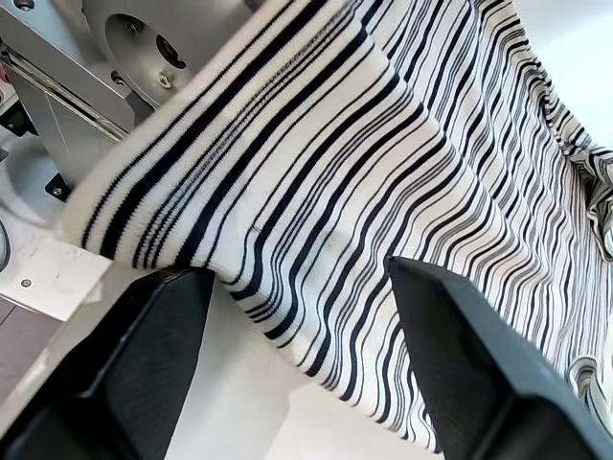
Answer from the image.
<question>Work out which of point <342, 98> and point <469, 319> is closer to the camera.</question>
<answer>point <469, 319></answer>
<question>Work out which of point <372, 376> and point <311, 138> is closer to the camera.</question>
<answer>point <311, 138></answer>
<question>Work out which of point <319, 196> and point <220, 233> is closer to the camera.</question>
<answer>point <220, 233></answer>
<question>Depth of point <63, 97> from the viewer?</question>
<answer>about 23.5 centimetres</answer>
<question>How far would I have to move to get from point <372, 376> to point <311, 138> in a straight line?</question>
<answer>about 9.9 centimetres</answer>
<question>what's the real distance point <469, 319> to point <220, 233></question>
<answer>about 6.8 centimetres</answer>
